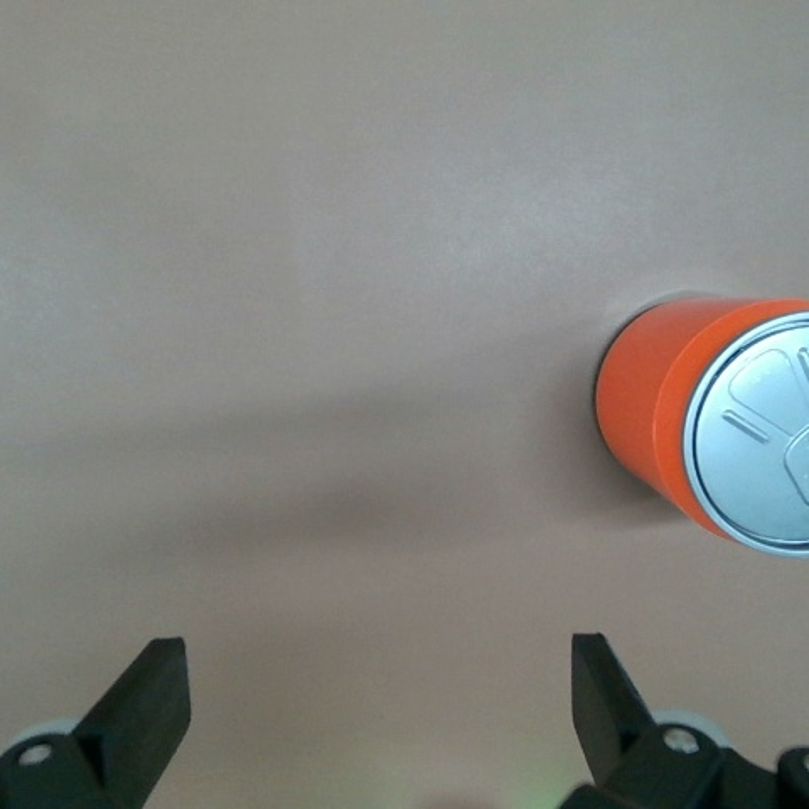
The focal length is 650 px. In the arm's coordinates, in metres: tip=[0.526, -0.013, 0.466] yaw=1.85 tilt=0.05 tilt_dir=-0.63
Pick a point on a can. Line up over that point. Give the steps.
Can: at (777, 417)
Where the gripper would land: (428, 397)
Gap right in the picture ≈ 0.234 m
Gap up in the picture ≈ 0.010 m (measured parallel to the ground, though from here the point appears below the landing spot)
Picture right, in the arm's axes = (cos(yaw), sin(yaw)) = (cos(1.85), sin(1.85)) = (-0.276, 0.961)
Picture up, in the arm's axes = (-sin(yaw), cos(yaw)) = (-0.961, -0.276)
Move = gap right × picture right + gap up × picture up = 0.234 × (-0.276, 0.961) + 0.010 × (-0.961, -0.276) = (-0.074, 0.222) m
Goal = tip + move = (0.526, -0.013) + (-0.074, 0.222) = (0.452, 0.209) m
Distance to move = √((-0.074)² + 0.222²) = 0.234 m
Lined up before the move (within 0.02 m)? 0.234 ≥ 0.02, so no
